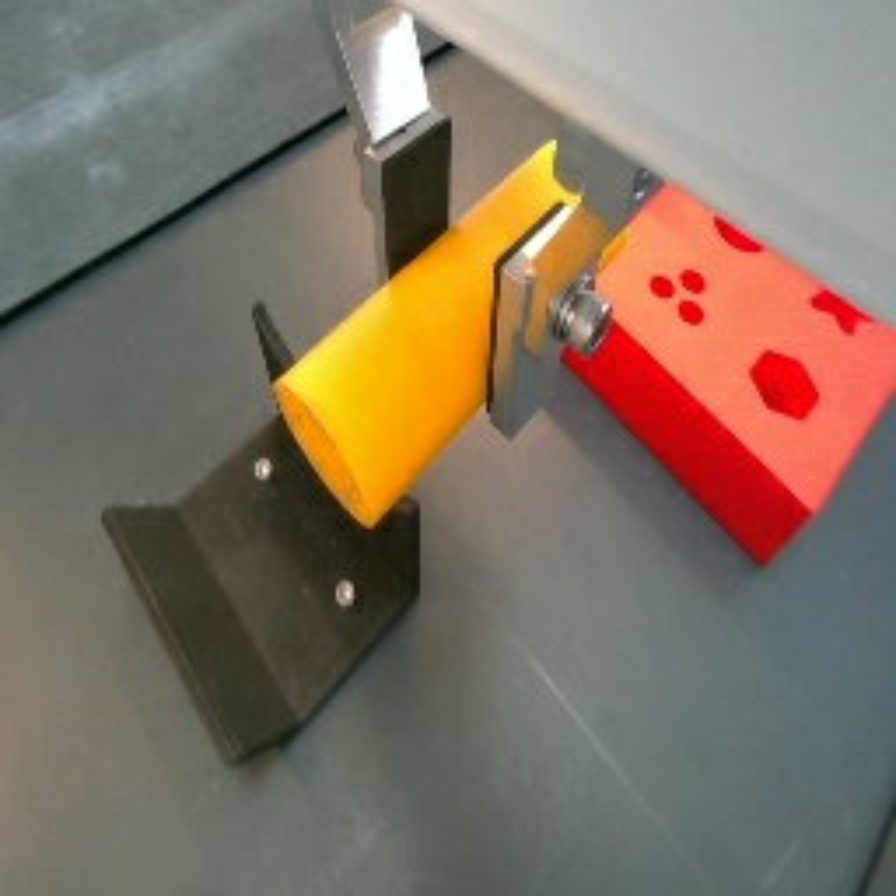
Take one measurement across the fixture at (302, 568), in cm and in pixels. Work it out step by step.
Real span ≈ 12.3 cm
Edges: (164, 642), (417, 507)
Span in pixels = √((417 − 164)² + (642 − 507)²) = 287 px
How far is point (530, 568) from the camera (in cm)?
30.1
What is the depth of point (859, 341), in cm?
31.0
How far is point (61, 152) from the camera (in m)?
0.37
